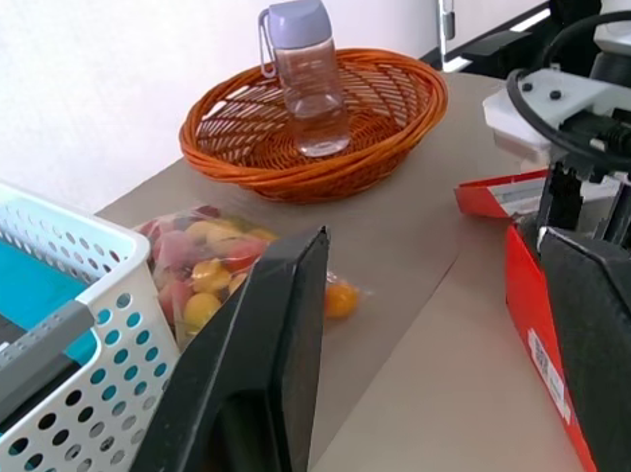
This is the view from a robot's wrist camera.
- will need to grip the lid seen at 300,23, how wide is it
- That'd be about 4.8 cm.
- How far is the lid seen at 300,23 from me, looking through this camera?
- About 41.9 cm.
